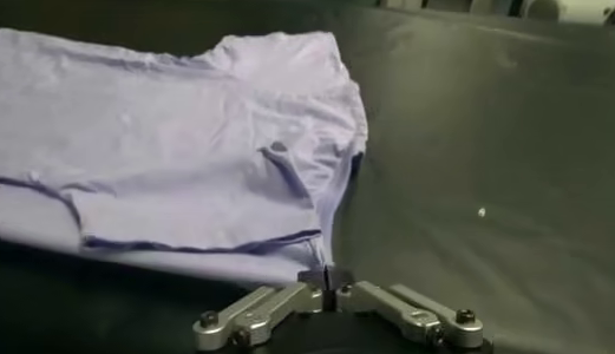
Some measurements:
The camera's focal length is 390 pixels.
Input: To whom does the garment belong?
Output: The owner of the garment cannot be determined from the photo.
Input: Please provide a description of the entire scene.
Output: A pale lavender garment lies on a dark surface, extending in from the left side of the view. A metallic gripper with linked fingers is at the bottom, with its tips at the lower edge of the fabric. The right side of the surface is mostly bare, and some indistinct light-coloured objects appear at the top right edge.
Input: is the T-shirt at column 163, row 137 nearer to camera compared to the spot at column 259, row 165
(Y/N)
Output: N
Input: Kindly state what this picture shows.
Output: The picture shows a robotic gripper at the edge of a light purple garment spread on a dark surface.
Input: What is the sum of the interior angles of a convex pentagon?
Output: 540 degrees.
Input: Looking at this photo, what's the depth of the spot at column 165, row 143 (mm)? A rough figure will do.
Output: about 337 mm
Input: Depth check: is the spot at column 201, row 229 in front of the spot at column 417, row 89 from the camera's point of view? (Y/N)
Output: Y
